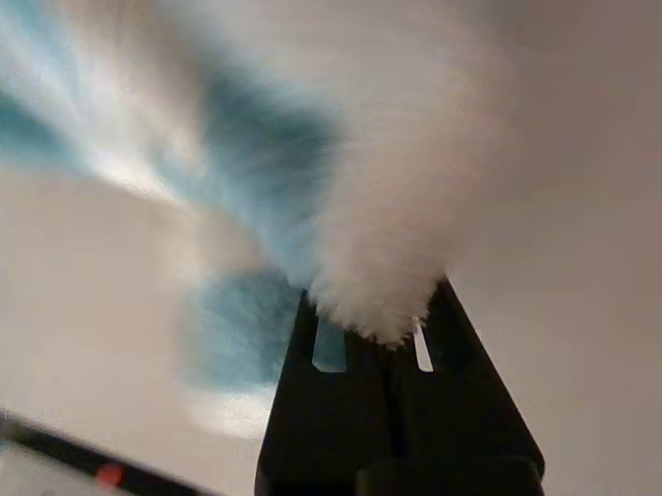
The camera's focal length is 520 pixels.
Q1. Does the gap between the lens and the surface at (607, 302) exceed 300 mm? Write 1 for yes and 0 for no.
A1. 0

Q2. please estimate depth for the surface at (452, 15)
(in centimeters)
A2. It's 14.5 cm away.

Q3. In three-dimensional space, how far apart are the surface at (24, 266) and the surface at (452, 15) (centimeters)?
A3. Roughly 21.4 cm in a straight line.

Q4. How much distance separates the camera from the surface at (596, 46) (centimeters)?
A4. 14.0 cm, roughly.

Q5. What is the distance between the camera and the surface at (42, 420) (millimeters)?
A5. I'd say 272 mm.

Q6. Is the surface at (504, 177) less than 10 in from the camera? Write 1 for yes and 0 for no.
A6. 1

